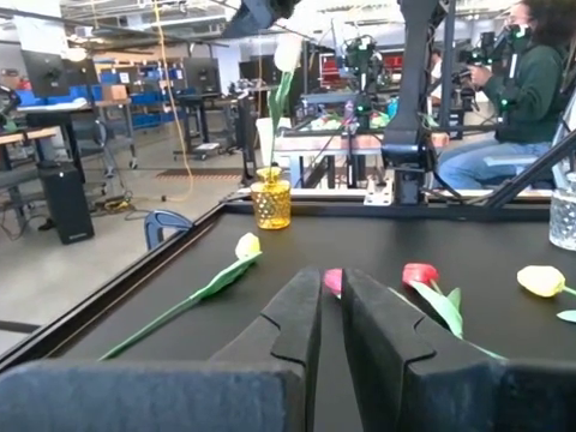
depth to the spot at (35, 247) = 311.1 centimetres
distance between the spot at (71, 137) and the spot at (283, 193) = 425.7 centimetres
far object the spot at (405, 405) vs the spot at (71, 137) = The spot at (71, 137)
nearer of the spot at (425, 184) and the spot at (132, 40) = The spot at (425, 184)
